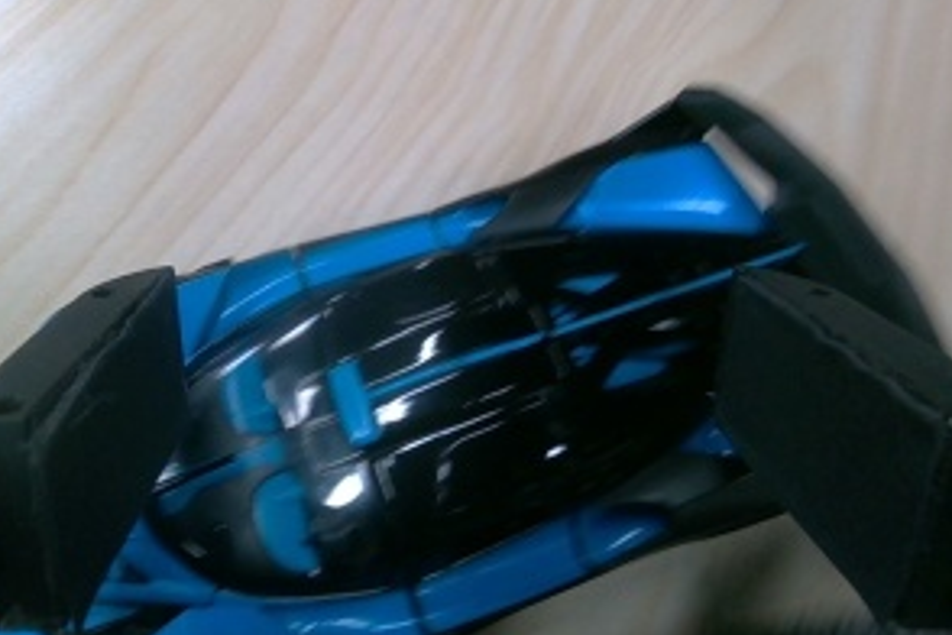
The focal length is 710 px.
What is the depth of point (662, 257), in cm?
11.3
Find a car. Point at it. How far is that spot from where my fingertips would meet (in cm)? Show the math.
Where the fingertips would meet: at (442, 309), depth ≈ 11.4 cm
Car: at (454, 445), depth ≈ 9.4 cm
Forward = object depth - fingertip depth = 9.4 - 11.4 = -2.0 cm
Right of the fingertips ≈ 0.0 cm
Down from the fingertips ≈ 1.7 cm
Straight-line distance = √(forward² + right² + down²) = √((-2.0)² + 0.0² + 1.7²) = 2.6 cm
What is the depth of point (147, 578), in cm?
9.5
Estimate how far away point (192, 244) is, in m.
0.14
